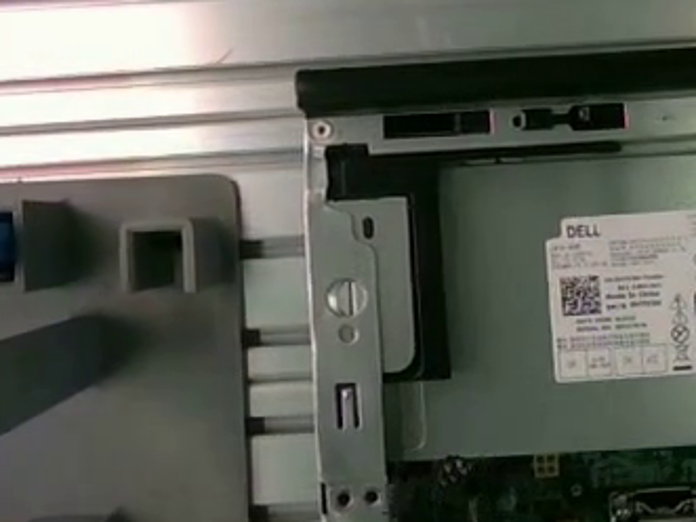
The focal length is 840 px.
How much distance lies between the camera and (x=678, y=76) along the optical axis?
0.199 metres

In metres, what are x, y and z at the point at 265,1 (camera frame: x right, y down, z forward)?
(-0.037, -0.118, 0.372)

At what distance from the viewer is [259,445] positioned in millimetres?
382

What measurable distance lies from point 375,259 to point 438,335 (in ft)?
0.080

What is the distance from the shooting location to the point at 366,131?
0.678ft

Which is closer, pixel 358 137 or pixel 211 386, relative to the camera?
pixel 358 137

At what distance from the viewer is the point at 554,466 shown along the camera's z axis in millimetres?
347

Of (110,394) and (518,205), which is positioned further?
(110,394)

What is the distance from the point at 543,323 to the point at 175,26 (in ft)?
0.784

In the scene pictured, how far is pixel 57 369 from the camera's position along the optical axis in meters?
0.332

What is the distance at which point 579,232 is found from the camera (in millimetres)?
214

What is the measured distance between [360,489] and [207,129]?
0.705ft

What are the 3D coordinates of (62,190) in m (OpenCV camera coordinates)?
(-0.129, -0.032, 0.380)

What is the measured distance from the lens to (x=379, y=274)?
0.206 metres

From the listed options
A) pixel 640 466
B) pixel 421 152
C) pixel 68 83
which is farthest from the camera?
pixel 68 83

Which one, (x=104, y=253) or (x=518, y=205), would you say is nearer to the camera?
(x=518, y=205)

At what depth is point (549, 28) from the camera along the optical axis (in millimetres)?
365

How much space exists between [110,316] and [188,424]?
59mm

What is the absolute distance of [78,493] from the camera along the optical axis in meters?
0.382

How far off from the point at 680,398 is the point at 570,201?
0.059 m

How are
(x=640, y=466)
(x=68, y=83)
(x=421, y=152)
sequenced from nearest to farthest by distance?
(x=421, y=152) < (x=640, y=466) < (x=68, y=83)

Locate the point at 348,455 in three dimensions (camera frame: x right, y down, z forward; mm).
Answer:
(0, 47, 208)

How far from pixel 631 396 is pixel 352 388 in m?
0.073
